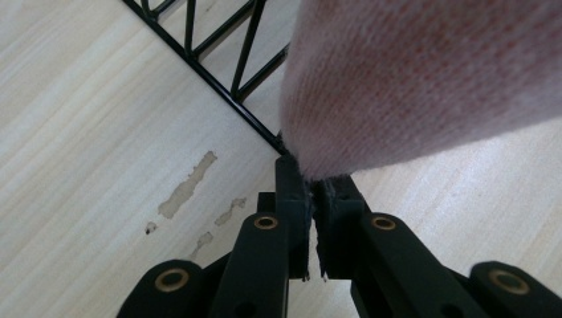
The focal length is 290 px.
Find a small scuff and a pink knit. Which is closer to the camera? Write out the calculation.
Small scuff: at (182, 194), depth ~ 14.3 cm
Pink knit: at (420, 76), depth ~ 4.8 cm
Comparison: 4.8 < 14.3
Closer to the camera: pink knit
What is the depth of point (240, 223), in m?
0.14
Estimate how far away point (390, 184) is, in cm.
14.4
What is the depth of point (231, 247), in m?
0.14
